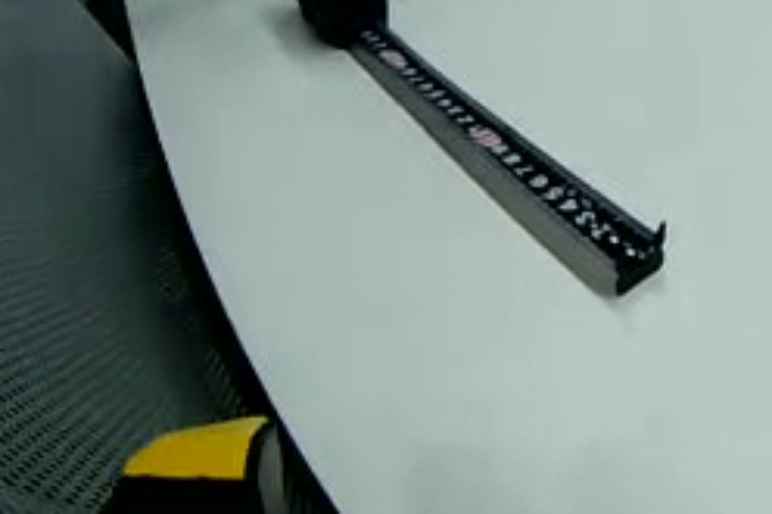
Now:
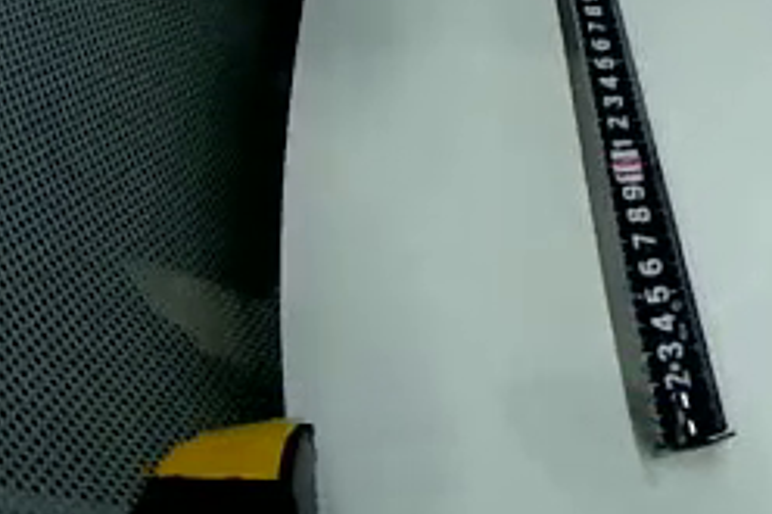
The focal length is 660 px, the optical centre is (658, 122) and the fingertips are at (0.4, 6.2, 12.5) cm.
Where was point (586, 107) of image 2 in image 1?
[437, 124]
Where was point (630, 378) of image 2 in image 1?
[571, 259]
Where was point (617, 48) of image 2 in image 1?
[440, 84]
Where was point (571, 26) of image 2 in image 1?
[396, 87]
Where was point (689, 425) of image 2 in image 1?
[632, 253]
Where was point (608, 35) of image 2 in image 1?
[428, 80]
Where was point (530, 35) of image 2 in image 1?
[365, 111]
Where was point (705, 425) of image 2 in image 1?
[640, 248]
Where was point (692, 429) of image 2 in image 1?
[633, 255]
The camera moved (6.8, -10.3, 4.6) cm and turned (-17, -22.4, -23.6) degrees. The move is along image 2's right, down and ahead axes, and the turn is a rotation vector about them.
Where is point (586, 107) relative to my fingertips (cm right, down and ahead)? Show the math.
In image 1: (437, 124)
Lens distortion: small
Corrected for the turn = (437, 124) rotated by (17, 22.4, 23.6) degrees = (752, -108)
Disparity in y = -108 - 107 = -215 px
Pixels from centre = -108 - 122 = -230 px
Depth = (focal length * move down - pixels from centre * move ahead) / disparity = (660 * (-10.3) - (-230) * 4.6) / (-215) = (-6798 - (-1058)) / (-215) = -5740 / (-215) = 26.7 cm
Right of the camera = (x - centre x) * depth / focal length = (586 - 658) * 26.7 / 660 = -2.9 cm
Down from the camera = (y - centre y) * depth / focal length = (107 - 122) * 26.7 / 660 = -0.6 cm
Offset = (right, down, depth) - fingertips = (-2.9, -0.6, 26.7) - (0.4, 6.2, 12.5) = (-3.3, -6.8, 14.2) cm
Would the fingertips close on that exact spot? no
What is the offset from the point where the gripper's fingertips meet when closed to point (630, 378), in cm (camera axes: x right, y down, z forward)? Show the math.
In image 1: (571, 259)
Lens distortion: small
Corrected for the turn = (571, 259) rotated by (17, 22.4, 23.6) degrees = (820, 72)
Disparity in y = 72 - 378 = -306 px
Pixels from centre = 72 - 122 = -50 px
Depth = (focal length * move down - pixels from centre * move ahead) / disparity = (660 * (-10.3) - (-50) * 4.6) / (-306) = (-6798 - (-230)) / (-306) = -6568 / (-306) = 21.5 cm
Right of the camera ≈ -1.0 cm
Down from the camera ≈ 8.8 cm
Offset = (right, down, depth) - fingertips = (-1.0, 8.8, 21.5) - (0.4, 6.2, 12.5) = (-1.4, 2.6, 9.0) cm
Would the fingertips close on that exact spot? no
